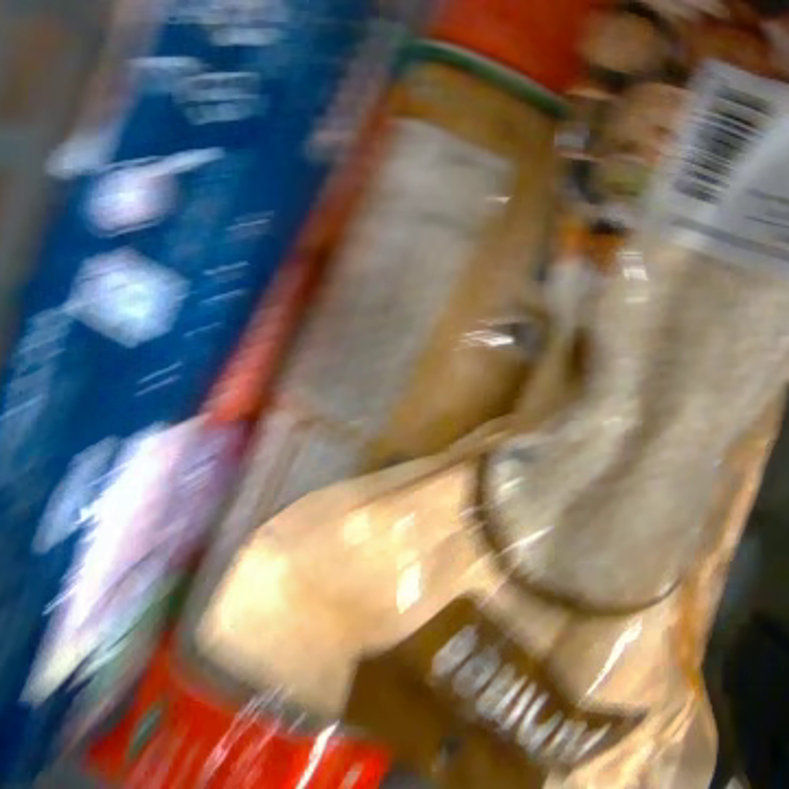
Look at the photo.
Which way must you shift to be aligned with the printed label located at (776,176): left or right?
right
After going 20 cm forward, am I still short of the printed label located at (776,176)? Write 1 for yes and 0 for no.
0
To have my jaws aim straight at the printed label located at (776,176), which way in my camera view: up or down?
up
